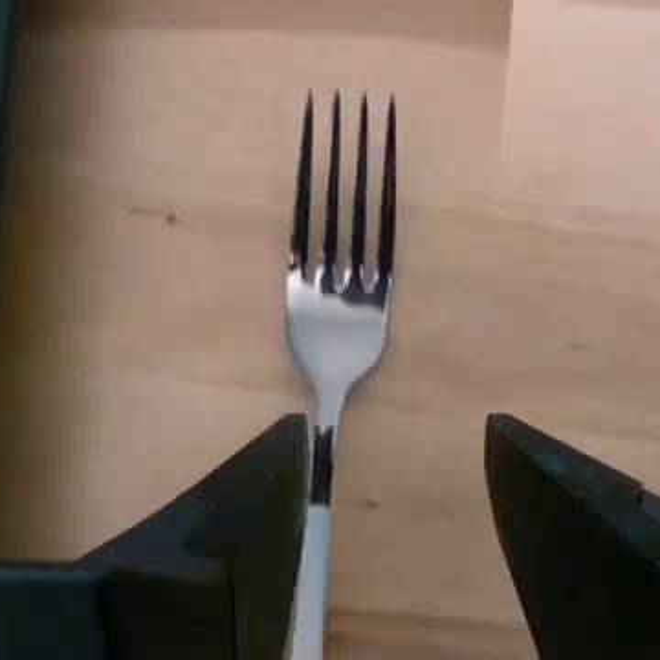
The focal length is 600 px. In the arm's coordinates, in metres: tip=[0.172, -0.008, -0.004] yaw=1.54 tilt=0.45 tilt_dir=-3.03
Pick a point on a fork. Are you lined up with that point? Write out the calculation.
Fork: pixel (338, 301)
Where the gripper would land: (403, 426)
Offset right in the image ≈ -0.014 m
Offset up in the image ≈ 0.027 m
Image right, in the arm's axes = (cos(yaw), sin(yaw)) = (cos(1.54), sin(1.54)) = (0.031, 1.000)
Image up, in the arm's axes = (-sin(yaw), cos(yaw)) = (-1.000, 0.031)
Move = offset right × image right + offset up × image up = -0.014 × (0.031, 1.000) + 0.027 × (-1.000, 0.031) = (-0.027, -0.013) m
Target = tip + move = (0.172, -0.008) + (-0.027, -0.013) = (0.145, -0.021) m
Distance to move = √((-0.027)² + (-0.013)²) = 0.030 m
Lined up (within 0.02 m)? 0.030 ≥ 0.02, so no
